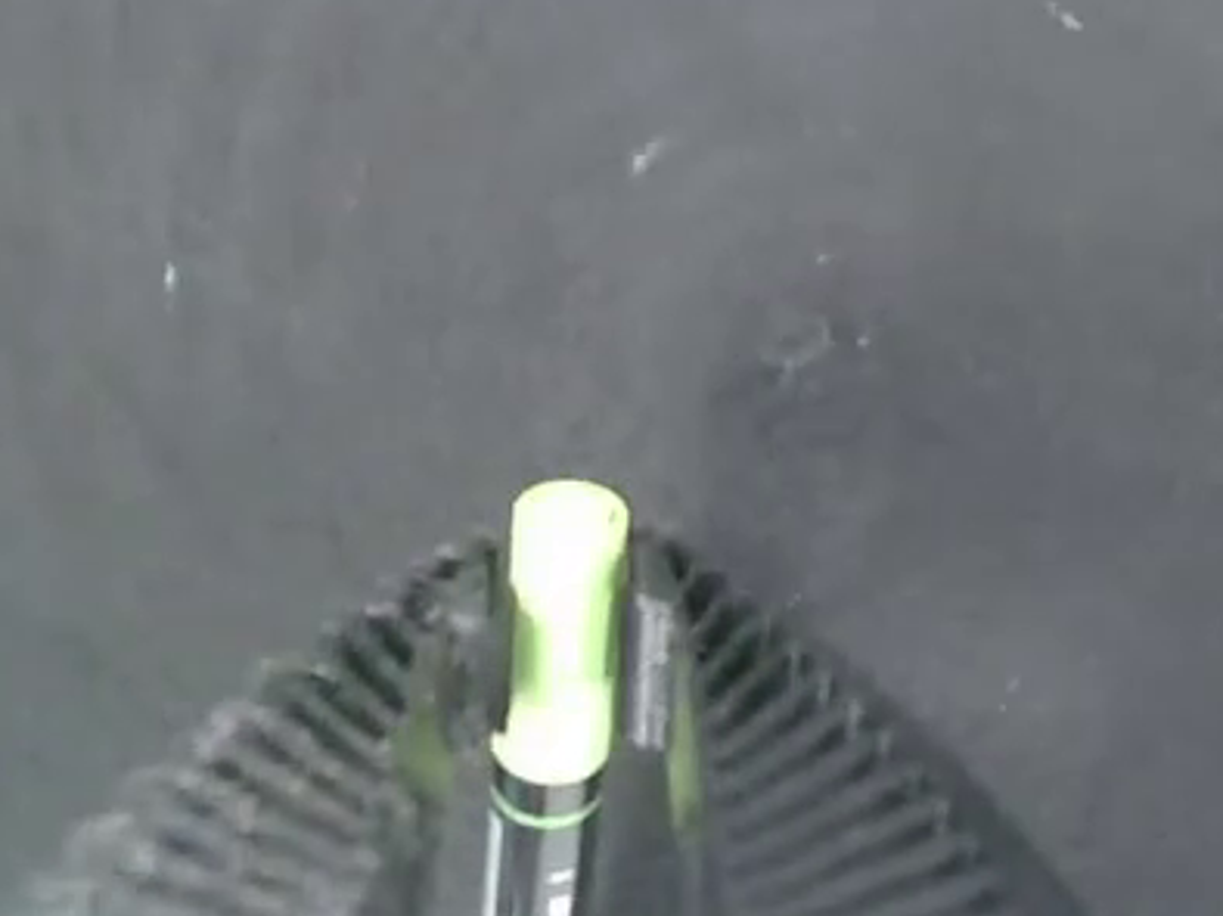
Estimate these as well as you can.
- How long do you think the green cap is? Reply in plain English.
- 2.9 cm or so.
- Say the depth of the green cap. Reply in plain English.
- 12.5 cm.
